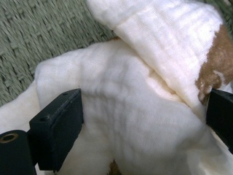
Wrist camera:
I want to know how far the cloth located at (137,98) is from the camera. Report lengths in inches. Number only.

3.4

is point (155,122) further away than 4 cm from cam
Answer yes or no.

Yes.

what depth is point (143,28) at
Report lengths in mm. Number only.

85

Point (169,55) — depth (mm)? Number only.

83

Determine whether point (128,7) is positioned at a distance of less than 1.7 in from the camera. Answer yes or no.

No.

